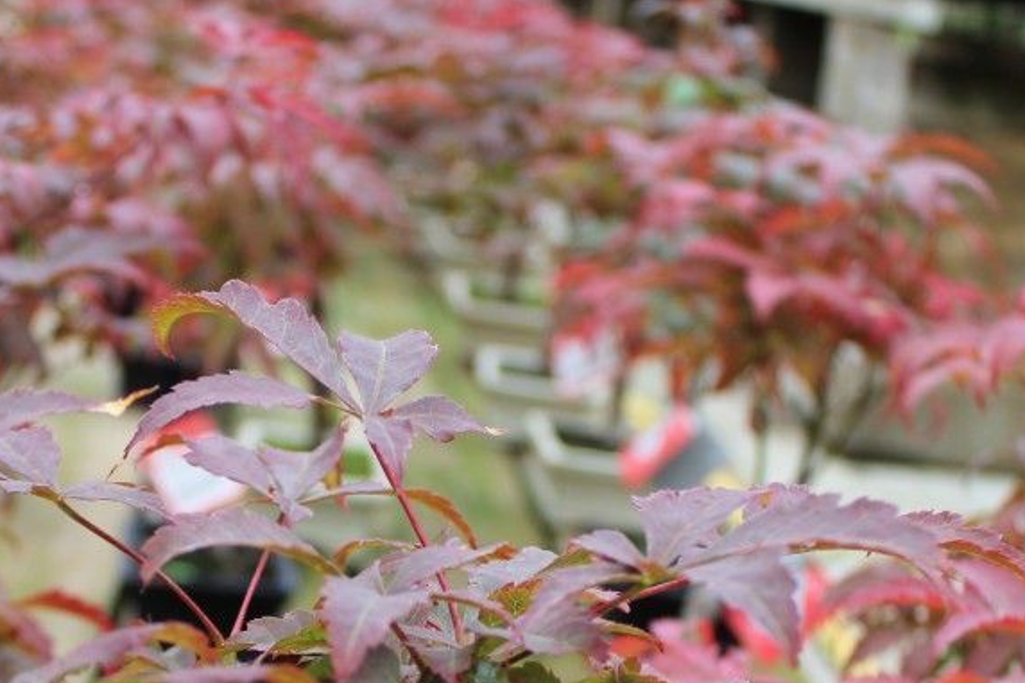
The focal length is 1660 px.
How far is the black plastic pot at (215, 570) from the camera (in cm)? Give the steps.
Edge pixels: (124, 566), (287, 606)
Physical size ~ 18.6 cm
Size in pixels = sqrt((287 - 124)**2 + (606 - 566)**2) = 168 px
Depth = focal length * physical size / size in pixels = 1660 * 18.6 / 168 = 183.8 cm
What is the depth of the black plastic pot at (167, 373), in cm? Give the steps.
Edge pixels: (118, 371), (207, 371)
Physical size ~ 13.1 cm
Size in pixels = 207 - 118 = 89 px
Depth = focal length * physical size / size in pixels = 1660 * 13.1 / 89 = 244.3 cm
